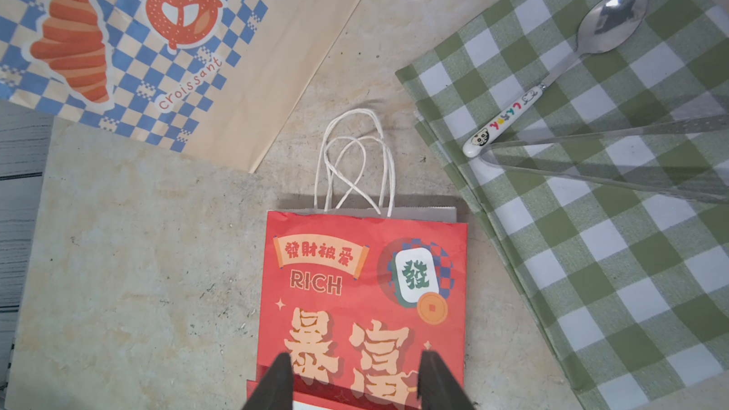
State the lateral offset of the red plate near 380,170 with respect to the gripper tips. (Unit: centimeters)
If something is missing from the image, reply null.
null

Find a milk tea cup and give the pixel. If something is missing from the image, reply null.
null

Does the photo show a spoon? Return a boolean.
true

